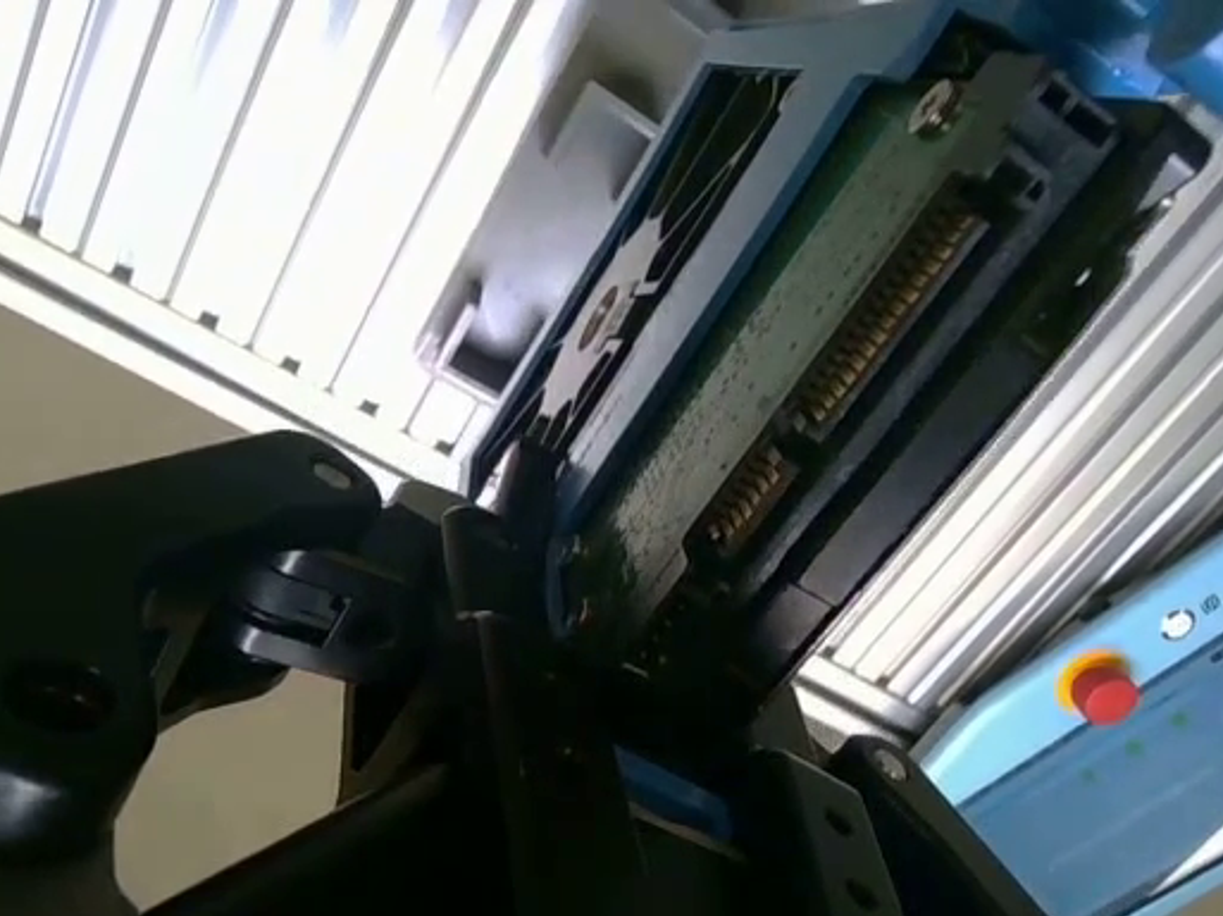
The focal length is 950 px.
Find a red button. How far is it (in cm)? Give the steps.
Location: (1107, 692)
Edge pixels: (1082, 672), (1126, 716)
Apparent size = √((1126 - 1082)² + (716 - 672)²) = 62 px
Actual size ≈ 3.0 cm
Depth = focal length × actual size / apparent size = 950 × 3.0 / 62 = 46.0 cm
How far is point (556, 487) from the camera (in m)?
0.15
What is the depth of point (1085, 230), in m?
0.09
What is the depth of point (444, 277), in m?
0.41
